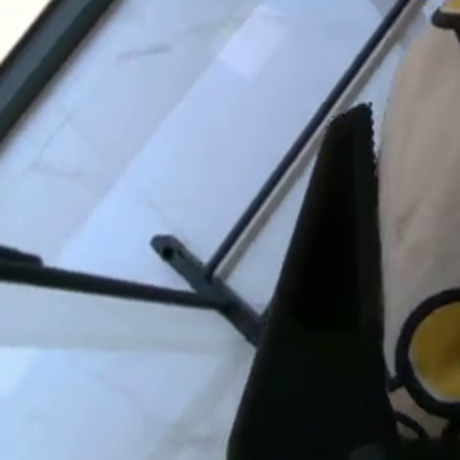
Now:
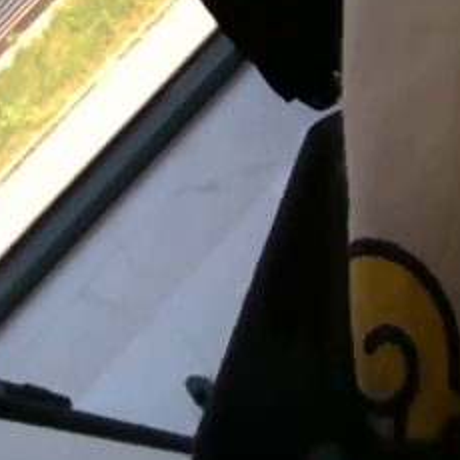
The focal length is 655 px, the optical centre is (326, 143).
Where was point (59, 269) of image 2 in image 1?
[8, 143]
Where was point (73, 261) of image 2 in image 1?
[22, 134]
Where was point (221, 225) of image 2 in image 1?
[172, 87]
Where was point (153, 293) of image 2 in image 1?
[109, 159]
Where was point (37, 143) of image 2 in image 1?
out of view
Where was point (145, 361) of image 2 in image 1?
[109, 224]
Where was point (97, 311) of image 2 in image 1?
[53, 181]
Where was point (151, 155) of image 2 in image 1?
[91, 20]
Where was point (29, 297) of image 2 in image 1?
out of view
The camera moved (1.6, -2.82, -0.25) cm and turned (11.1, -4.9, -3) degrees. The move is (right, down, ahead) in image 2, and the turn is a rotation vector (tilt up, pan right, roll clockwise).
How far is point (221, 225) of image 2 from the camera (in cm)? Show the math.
In image 1: (172, 87)
Lens distortion: small
Without the rotation = (172, 87) rotated by (-11.1, 4.9, 3) degrees = (230, 208)
Disparity in y = 208 - 225 = -17 px
Pixels from centre = 208 - 143 = 65 px
Depth = (focal length × move down - pixels from centre × move ahead) / disparity = (655 × (-2.82) - 65 × (-0.25)) / (-17) = (-1847.1 - (-16.25)) / (-17) = -1830.85 / (-17) = 107.7 cm
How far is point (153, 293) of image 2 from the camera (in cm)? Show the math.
In image 1: (109, 159)
Lens distortion: small
Without the rotation = (109, 159) rotated by (-11.1, 4.9, 3) degrees = (162, 276)
Disparity in y = 276 - 293 = -17 px
Pixels from centre = 276 - 143 = 133 px
Depth = (focal length × move down - pixels from centre × move ahead) / disparity = (655 × (-2.82) - 133 × (-0.25)) / (-17) = (-1847.1 - (-33.25)) / (-17) = -1813.85 / (-17) = 106.7 cm
